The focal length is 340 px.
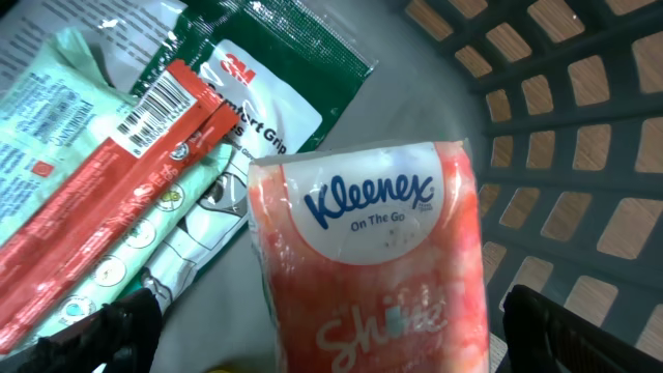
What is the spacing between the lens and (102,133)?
0.427 ft

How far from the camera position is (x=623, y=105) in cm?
12.3

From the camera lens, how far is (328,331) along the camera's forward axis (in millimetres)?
76

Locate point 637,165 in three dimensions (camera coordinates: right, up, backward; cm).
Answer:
(10.8, 0.8, -11.8)

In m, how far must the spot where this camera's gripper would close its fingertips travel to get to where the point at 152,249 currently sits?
0.093

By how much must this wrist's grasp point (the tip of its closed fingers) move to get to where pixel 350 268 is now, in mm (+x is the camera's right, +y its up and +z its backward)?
(5, 15, 19)

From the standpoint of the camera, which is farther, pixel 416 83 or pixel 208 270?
pixel 416 83

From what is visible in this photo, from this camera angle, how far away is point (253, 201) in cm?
7.3

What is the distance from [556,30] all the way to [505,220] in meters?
0.086

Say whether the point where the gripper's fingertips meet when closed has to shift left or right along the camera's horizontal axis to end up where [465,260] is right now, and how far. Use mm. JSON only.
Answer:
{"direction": "right", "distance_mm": 33}

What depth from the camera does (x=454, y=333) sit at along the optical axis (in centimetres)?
8.1

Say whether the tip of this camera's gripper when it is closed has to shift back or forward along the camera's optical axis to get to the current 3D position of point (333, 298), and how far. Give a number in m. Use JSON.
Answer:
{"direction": "back", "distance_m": 0.019}

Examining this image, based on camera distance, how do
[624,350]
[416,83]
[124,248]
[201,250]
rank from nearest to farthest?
[624,350]
[124,248]
[201,250]
[416,83]

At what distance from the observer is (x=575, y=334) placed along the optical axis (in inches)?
2.69

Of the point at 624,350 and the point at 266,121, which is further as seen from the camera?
the point at 266,121

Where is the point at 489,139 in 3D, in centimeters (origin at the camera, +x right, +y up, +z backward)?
(8.9, 2.7, -19.1)

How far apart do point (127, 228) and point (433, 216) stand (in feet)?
0.398

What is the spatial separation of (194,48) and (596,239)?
190mm

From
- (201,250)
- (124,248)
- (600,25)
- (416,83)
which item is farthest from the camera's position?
(416,83)

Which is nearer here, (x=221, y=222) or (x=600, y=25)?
(x=600, y=25)

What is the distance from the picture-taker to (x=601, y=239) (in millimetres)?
122

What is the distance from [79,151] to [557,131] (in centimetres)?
20.1

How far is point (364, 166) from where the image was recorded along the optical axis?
75 mm

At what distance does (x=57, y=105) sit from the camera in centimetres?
12.8

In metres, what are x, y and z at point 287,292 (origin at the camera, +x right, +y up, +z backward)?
(-0.010, -0.023, -0.075)

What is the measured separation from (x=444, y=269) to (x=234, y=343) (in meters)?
0.145

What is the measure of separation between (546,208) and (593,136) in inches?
1.36
